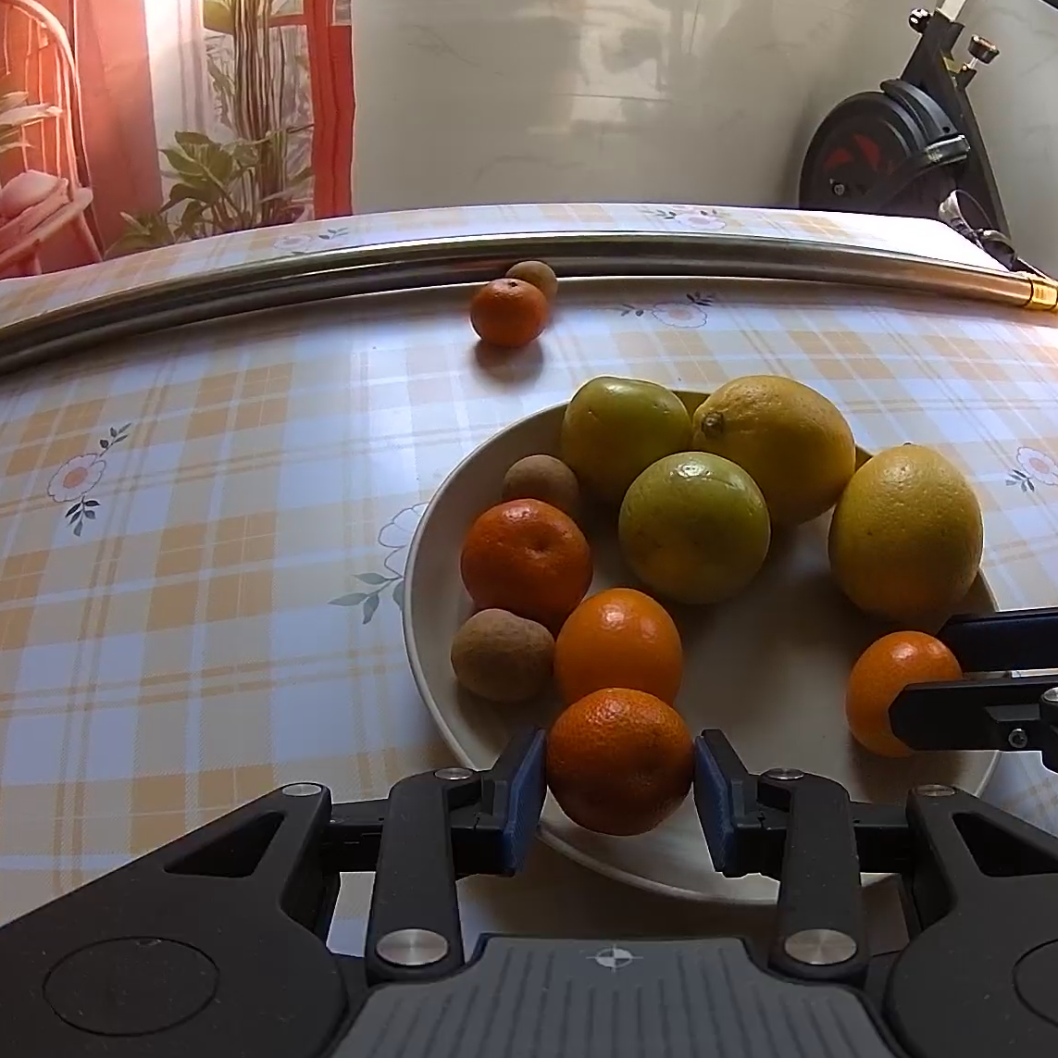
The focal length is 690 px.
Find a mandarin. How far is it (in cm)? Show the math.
Pixel: (620, 760)
Edge pixels: (619, 688), (619, 836)
Size in pixels = 836 - 688 = 148 px
True size ≈ 3.2 cm
Distance = focal length × true size / size in pixels = 690 × 3.2 / 148 = 14.9 cm
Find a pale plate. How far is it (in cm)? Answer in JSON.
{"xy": [430, 603], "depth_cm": 19.4}
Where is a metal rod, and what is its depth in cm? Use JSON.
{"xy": [722, 265], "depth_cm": 38.6}
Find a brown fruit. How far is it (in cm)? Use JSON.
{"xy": [534, 279], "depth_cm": 33.4}
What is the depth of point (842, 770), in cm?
19.5
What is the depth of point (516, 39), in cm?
103.1
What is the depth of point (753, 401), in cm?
22.0
